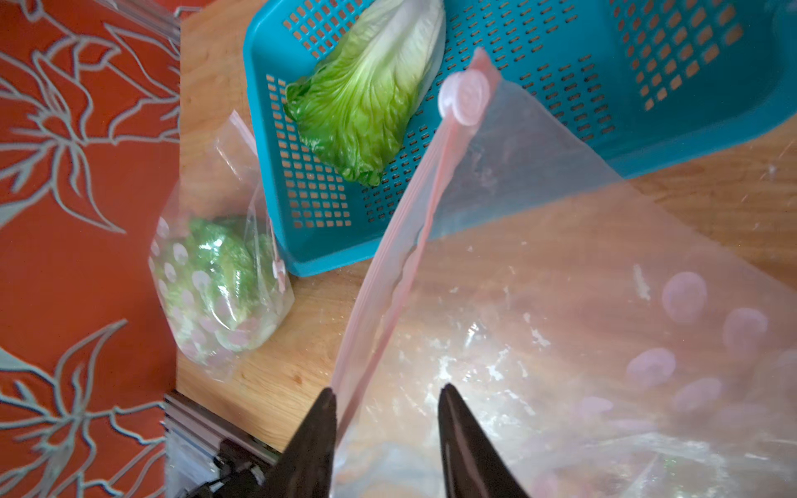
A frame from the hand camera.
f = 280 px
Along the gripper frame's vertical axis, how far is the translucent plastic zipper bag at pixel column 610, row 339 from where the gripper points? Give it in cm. down 8.5 centimeters
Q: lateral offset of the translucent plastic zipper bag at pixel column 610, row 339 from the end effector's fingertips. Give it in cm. right 18.4 centimeters
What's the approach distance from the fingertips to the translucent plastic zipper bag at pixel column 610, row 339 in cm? 11.5 centimeters
